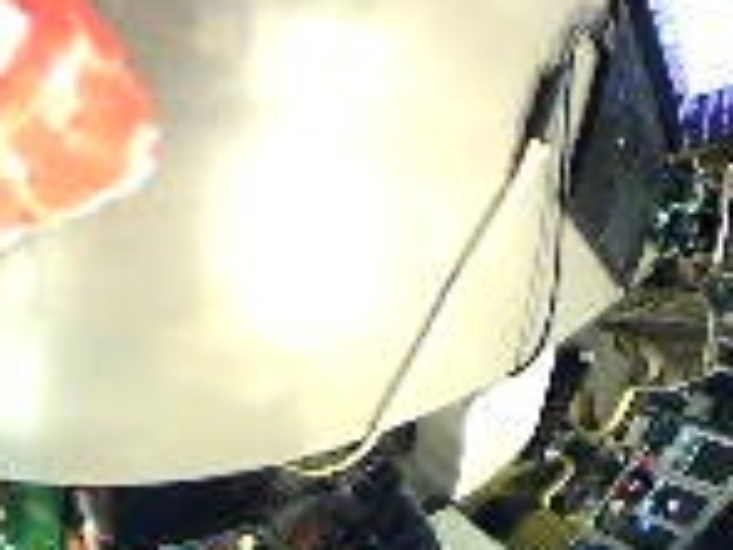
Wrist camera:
Please estimate how far the surface at (x=383, y=220) lies from the surface at (x=215, y=22). Report lengths in cm. Roughly is fine. Number only.
13

How far is the surface at (x=76, y=66) from where the picture was taken (cm)? Roughly is fine. Number only.
5

Can you tell if the surface at (x=626, y=195) is closer to the camera than the surface at (x=383, y=220)?
No

